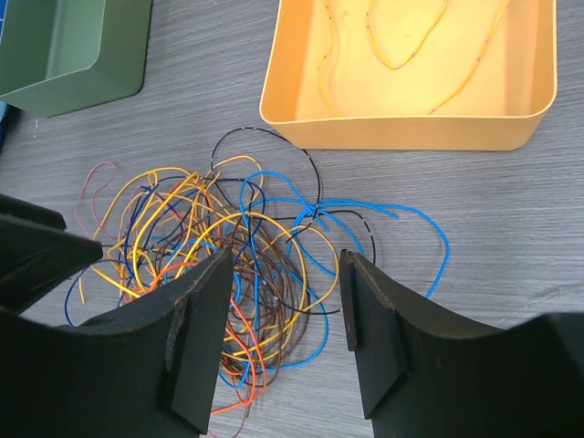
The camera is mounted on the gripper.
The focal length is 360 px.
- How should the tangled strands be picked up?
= Grip one strand near a free end and pull it out slowly so the tangle doesn't tighten.
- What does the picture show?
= A gripper's dark fingers are over a tangle of coloured strands on a grey wood-grain surface, with a light orange bin holding a few yellow strands and a dark green bin behind.
- Depth-wise, which is further back, the spot at pixel (397, 152) or the spot at pixel (76, 269)?
= spot at pixel (397, 152)
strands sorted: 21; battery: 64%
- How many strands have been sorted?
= 21 strands
- Which one is less deep in the scene, the yellow tray at (401, 132) or the spot at pixel (302, 281)?
= yellow tray at (401, 132)
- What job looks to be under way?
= Strands from a tangled, multicoloured pile seem to be getting sorted into bins.
